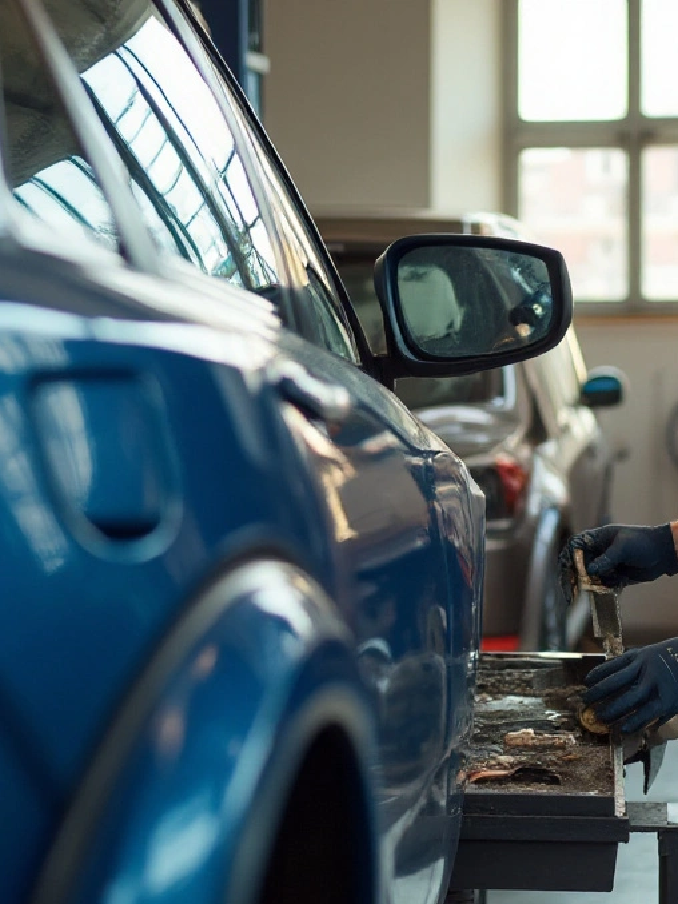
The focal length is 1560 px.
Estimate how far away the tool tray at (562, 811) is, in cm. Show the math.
Endpoints: (539, 652), (539, 890)
Physical span ~ 27.7 cm
Span in the image = 890 - 652 = 238 px
Depth = focal length * physical span / span in the image = 1560 * 27.7 / 238 = 181.6 cm
